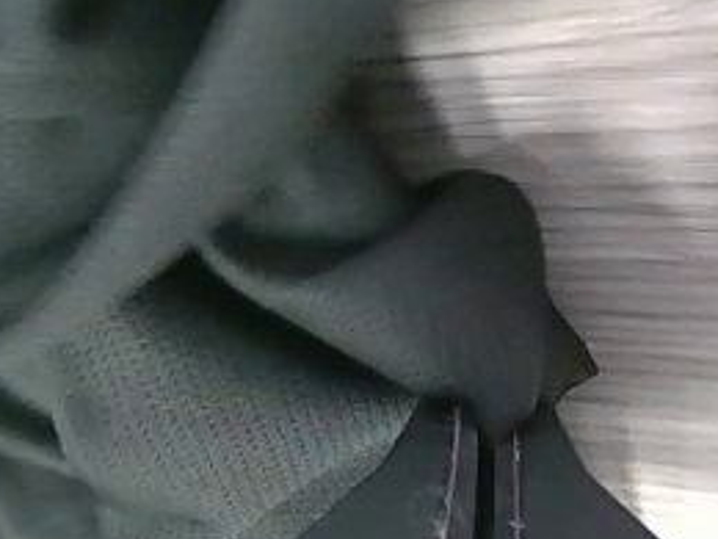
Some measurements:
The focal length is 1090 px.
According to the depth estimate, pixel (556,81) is 12.9 centimeters from the camera.
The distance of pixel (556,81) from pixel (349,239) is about 3.2 centimeters.
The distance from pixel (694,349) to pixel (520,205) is 2.8 centimeters.
